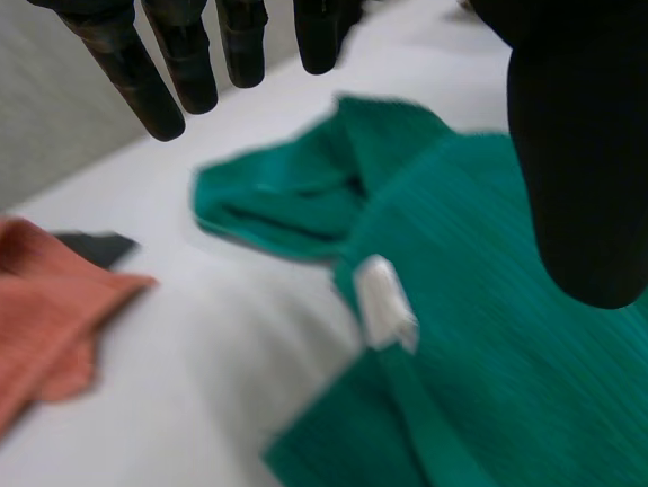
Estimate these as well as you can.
**Question:** Determine the additional camera distance of the surface at [0, 10] over the surface at [30, 468]. In millimetres, please.
**Answer:** 286

**Question:** Could you figure out which of the surface at [82, 238] and the surface at [111, 389] is farther away?
**Answer:** surface at [82, 238]

**Question:** Checking: how far is the surface at [348, 355] from my camera right now (millimetres)?
**Answer:** 247

**Question:** If I'm looking through this camera, how far away is the surface at [284, 43] (millimetres)?
**Answer:** 761

**Question:** how far is the surface at [30, 468] from the surface at [3, 399] in real life
In millimetres, please.
**Answer:** 48

**Question:** Camera-to-surface at [3, 399] range (millimetres)?
**Answer:** 276

**Question:** What's the as-the-crow-flies distance from the surface at [0, 10] to the surface at [348, 355] (millimetres)?
**Answer:** 613

